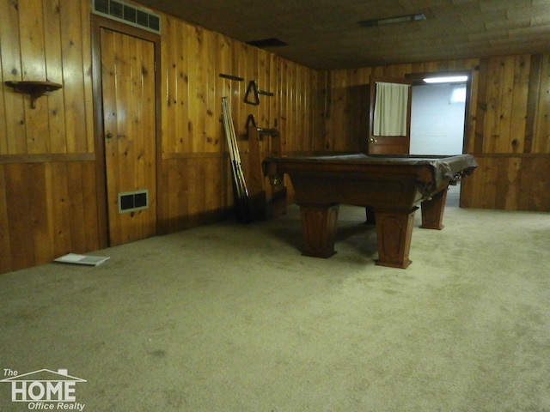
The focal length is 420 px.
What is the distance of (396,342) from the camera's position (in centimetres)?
202

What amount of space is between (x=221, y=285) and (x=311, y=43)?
390cm

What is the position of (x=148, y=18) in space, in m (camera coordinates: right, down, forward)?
(-1.22, -1.80, 4.04)

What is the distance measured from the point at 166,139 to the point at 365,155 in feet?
7.60

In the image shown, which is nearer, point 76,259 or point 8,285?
point 8,285

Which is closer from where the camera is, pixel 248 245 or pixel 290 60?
pixel 248 245

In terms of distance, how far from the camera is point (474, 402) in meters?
1.53

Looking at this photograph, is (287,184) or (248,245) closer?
(248,245)

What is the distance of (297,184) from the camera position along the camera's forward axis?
11.6 ft

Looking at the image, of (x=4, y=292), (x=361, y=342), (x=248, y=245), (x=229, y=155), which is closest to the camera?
(x=361, y=342)

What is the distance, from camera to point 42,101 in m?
3.18

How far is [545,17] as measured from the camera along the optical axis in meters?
4.37

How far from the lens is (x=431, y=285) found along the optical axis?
9.32ft

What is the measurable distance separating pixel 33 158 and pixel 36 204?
354 millimetres

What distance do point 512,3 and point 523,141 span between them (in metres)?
2.73

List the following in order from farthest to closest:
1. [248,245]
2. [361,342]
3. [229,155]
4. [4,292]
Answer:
[229,155], [248,245], [4,292], [361,342]

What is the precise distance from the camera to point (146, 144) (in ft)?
13.7

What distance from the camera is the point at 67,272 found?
3068 mm

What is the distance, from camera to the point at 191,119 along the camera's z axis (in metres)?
4.69

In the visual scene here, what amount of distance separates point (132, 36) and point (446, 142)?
8.59 meters

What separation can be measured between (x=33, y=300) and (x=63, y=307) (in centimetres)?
25

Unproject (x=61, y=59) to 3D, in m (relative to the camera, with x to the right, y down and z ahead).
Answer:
(-1.67, -1.14, 3.28)

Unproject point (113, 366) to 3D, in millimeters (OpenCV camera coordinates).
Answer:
(-679, 679, 1770)
